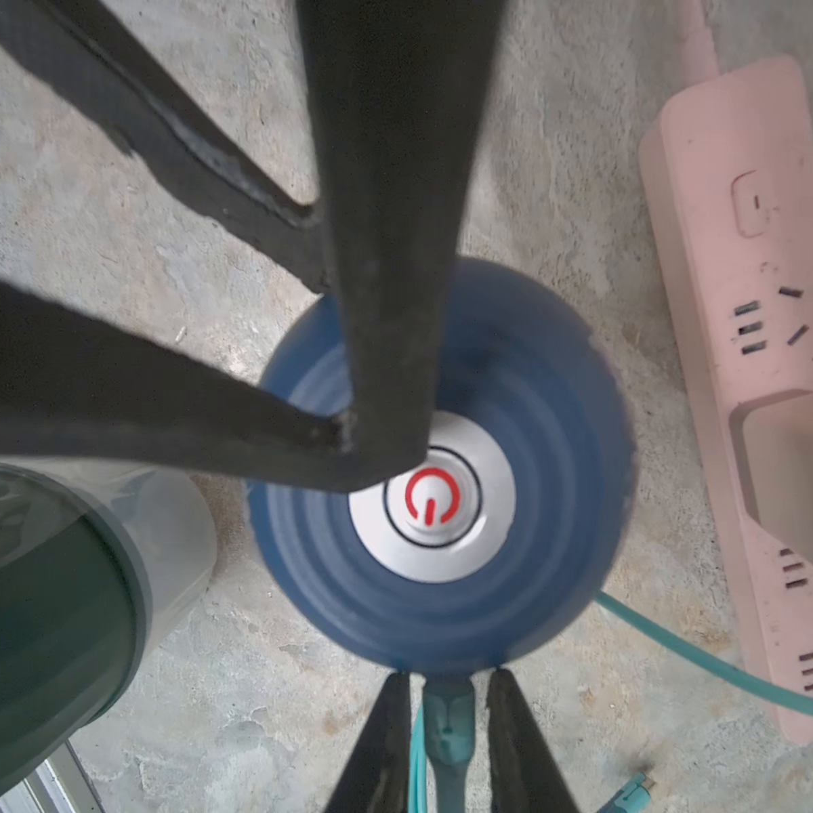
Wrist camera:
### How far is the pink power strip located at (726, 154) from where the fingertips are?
about 17.1 centimeters

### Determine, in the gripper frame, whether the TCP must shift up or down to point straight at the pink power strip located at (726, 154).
up

